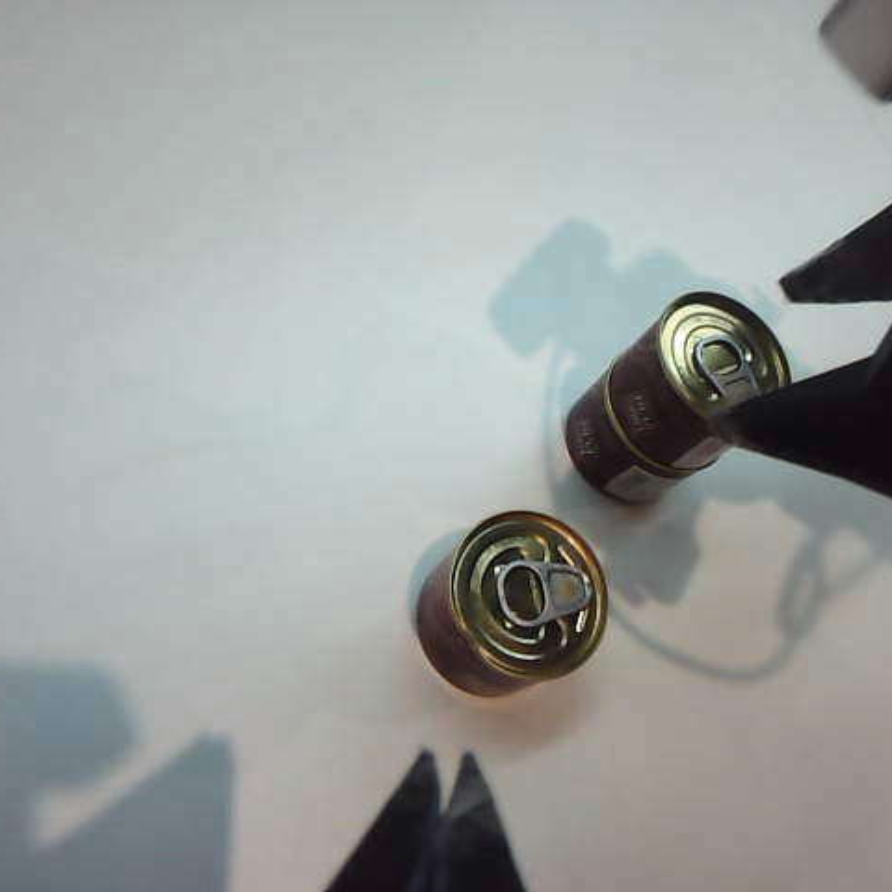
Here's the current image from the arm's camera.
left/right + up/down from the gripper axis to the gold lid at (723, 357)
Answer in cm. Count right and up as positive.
(7.2, -3.0)
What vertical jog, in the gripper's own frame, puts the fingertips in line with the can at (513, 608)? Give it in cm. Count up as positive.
-8.8
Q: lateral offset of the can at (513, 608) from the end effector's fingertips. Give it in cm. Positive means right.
0.4
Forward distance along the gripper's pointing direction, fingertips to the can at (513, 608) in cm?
13.6
